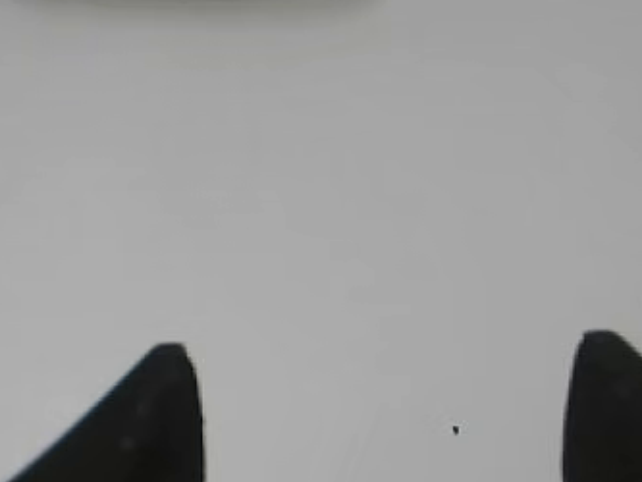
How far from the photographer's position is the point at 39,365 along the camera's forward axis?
1.266 feet

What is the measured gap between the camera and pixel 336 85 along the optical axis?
47.0cm

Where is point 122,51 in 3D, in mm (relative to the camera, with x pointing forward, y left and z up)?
(493, 101, 97)

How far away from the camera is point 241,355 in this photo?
383 millimetres

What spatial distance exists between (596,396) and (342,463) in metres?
0.260

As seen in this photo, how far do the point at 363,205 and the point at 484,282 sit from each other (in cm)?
6.6

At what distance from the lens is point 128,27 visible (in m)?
0.502

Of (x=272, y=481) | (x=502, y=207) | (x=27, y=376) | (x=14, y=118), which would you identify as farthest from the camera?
(x=14, y=118)

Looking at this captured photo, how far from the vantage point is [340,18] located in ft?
1.643

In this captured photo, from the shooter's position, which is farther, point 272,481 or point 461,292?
point 461,292

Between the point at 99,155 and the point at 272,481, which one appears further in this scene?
the point at 99,155

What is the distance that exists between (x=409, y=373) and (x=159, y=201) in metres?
0.141

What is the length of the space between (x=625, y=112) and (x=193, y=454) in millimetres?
382

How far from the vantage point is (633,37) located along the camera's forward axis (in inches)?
18.97

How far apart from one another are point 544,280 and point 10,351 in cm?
21.9

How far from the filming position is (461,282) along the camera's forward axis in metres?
0.398

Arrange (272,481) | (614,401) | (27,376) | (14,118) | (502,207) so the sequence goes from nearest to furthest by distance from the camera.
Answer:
(614,401), (272,481), (27,376), (502,207), (14,118)

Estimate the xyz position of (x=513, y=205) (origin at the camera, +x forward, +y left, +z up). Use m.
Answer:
(0.421, -0.087, 0.016)

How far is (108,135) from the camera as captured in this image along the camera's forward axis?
457 mm

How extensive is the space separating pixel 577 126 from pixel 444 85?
0.226ft

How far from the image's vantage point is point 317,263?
16.03 inches

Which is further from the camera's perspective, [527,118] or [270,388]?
[527,118]

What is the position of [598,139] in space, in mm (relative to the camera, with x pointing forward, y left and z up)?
(442, -132, 48)
